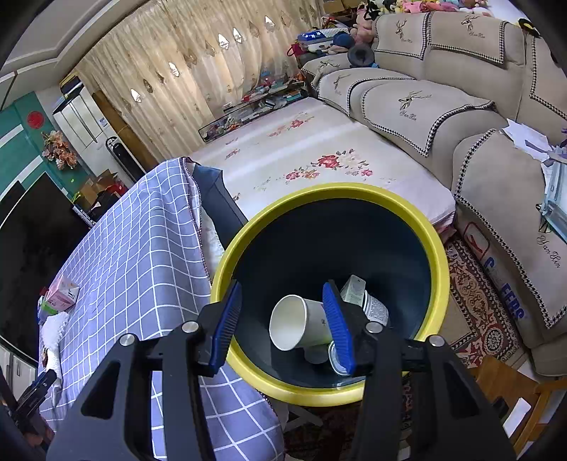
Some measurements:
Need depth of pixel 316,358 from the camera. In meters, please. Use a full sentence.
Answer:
The depth of pixel 316,358 is 0.292 meters.
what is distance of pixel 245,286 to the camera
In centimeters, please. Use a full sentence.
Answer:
The depth of pixel 245,286 is 24.6 centimeters.
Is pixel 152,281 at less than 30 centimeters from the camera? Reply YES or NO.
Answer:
YES.
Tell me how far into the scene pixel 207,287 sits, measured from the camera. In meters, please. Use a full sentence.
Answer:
Relative to the camera, pixel 207,287 sits at a depth of 0.241 meters.
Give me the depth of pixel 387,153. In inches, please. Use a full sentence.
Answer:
The range from the camera to pixel 387,153 is 37.8 inches.
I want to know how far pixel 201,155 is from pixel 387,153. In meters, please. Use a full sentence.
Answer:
distance from pixel 201,155 to pixel 387,153 is roughly 1.782 meters
